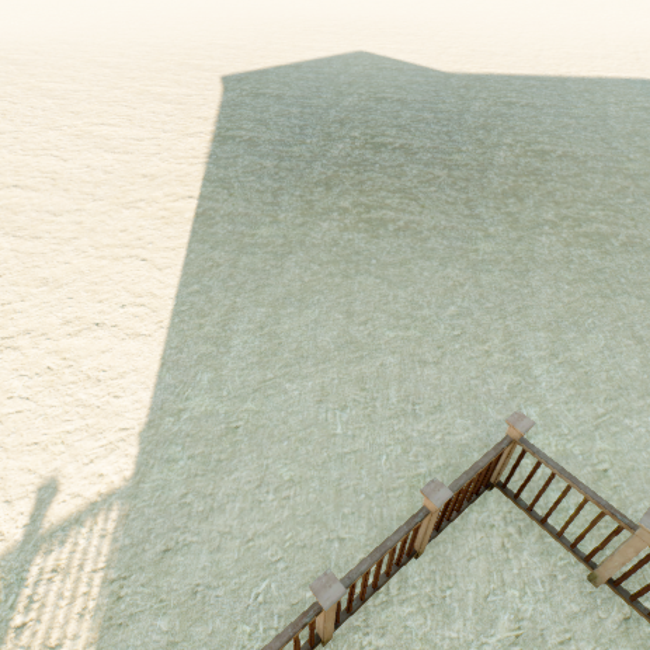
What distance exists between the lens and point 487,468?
3.91m

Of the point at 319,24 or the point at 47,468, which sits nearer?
the point at 47,468

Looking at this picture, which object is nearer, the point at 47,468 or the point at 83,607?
the point at 83,607

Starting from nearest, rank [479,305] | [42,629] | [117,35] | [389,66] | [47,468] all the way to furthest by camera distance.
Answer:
1. [42,629]
2. [47,468]
3. [479,305]
4. [389,66]
5. [117,35]

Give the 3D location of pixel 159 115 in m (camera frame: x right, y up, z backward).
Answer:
(-4.61, 5.81, -12.01)

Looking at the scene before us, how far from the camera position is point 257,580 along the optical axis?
376 centimetres

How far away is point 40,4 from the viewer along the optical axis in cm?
2726

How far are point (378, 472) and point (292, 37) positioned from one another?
2158cm

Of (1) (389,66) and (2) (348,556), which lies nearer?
(2) (348,556)

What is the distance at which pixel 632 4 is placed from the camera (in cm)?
2819

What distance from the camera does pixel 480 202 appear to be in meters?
8.62

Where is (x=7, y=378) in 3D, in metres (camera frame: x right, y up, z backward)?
(-3.76, -0.63, -5.18)

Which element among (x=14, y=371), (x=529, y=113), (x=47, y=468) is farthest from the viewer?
(x=529, y=113)

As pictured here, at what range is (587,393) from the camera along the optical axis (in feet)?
17.4

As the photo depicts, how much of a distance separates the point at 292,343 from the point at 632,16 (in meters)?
31.2

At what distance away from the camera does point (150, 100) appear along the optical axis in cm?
1300

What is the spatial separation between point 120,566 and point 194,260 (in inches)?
176

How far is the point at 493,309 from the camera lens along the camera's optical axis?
634 centimetres

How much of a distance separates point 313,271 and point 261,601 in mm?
4438

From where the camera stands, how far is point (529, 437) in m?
4.85

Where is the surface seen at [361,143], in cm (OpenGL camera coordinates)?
(86, 439, -1071)

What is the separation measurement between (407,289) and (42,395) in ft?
16.0

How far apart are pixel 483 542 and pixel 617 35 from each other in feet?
84.3
